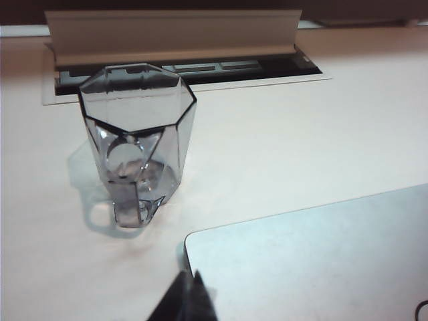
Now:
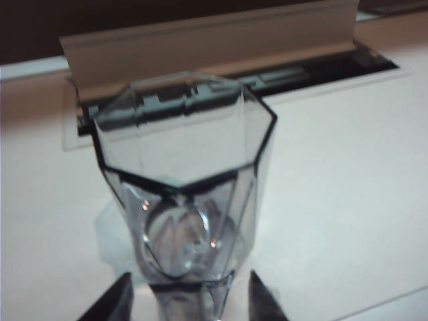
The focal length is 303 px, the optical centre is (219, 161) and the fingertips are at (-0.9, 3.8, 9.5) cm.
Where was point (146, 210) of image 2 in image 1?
[108, 143]
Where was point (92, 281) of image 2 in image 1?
[64, 198]
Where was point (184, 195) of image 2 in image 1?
[133, 136]
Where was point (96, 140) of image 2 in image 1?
[81, 99]
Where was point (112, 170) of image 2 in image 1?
[90, 118]
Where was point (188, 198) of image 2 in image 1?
[135, 139]
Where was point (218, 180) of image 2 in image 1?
[153, 130]
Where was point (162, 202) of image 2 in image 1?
[119, 139]
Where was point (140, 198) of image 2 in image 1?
[106, 136]
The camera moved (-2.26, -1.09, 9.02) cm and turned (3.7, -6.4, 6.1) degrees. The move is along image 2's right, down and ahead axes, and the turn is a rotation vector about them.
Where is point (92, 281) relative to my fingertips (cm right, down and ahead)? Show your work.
Same point in image 1: (64, 198)
Lens distortion: small
Corrected for the turn = (64, 198) rotated by (-3.7, 6.4, -6.1) degrees = (109, 230)
Shift in y = 230 - 281 = -51 px
Pixels from centre = 230 - 161 = 69 px
Depth = (focal length * move down - pixels from centre * move ahead) / shift = (303 * (-1.09) - 69 * 9.02) / (-51) = (-330.27 - 622.38) / (-51) = -952.65 / (-51) = 18.7 cm
Right of the camera = (x - centre x) * depth / focal length = (92 - 219) * 18.7 / 303 = -7.8 cm
Down from the camera = (y - centre y) * depth / focal length = (281 - 161) * 18.7 / 303 = 7.4 cm
Offset = (right, down, depth) - fingertips = (-7.8, 7.4, 18.7) - (-0.9, 3.8, 9.5) = (-6.9, 3.6, 9.2) cm
Would closing now pinch that exact spot? no
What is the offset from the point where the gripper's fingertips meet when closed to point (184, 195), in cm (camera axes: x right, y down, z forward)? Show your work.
Same point in image 1: (133, 136)
Lens distortion: small
Corrected for the turn = (133, 136) rotated by (-3.7, 6.4, -6.1) degrees = (168, 163)
Shift in y = 163 - 195 = -32 px
Pixels from centre = 163 - 161 = 2 px
Depth = (focal length * move down - pixels from centre * move ahead) / shift = (303 * (-1.09) - 2 * 9.02) / (-32) = (-330.27 - 18.04) / (-32) = -348.31 / (-32) = 10.9 cm
Right of the camera = (x - centre x) * depth / focal length = (184 - 219) * 10.9 / 303 = -1.3 cm
Down from the camera = (y - centre y) * depth / focal length = (195 - 161) * 10.9 / 303 = 1.2 cm
Offset = (right, down, depth) - fingertips = (-1.3, 1.2, 10.9) - (-0.9, 3.8, 9.5) = (-0.4, -2.6, 1.4) cm
Would closing now pinch that exact spot? no
